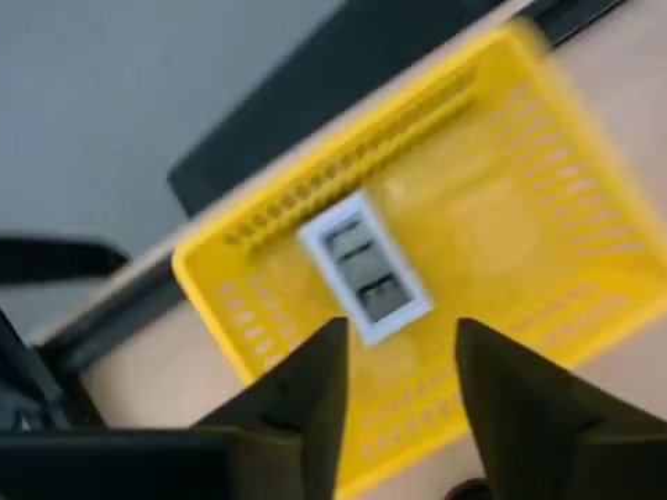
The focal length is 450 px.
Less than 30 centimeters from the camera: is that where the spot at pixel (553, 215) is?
yes
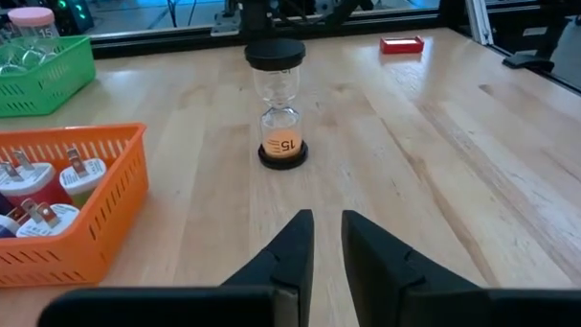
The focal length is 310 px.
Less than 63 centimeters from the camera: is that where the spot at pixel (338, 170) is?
yes
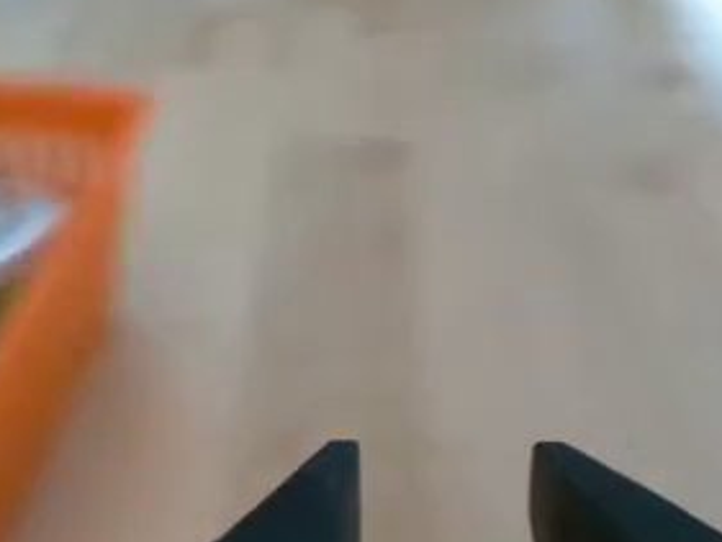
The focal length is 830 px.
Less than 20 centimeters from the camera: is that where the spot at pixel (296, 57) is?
no
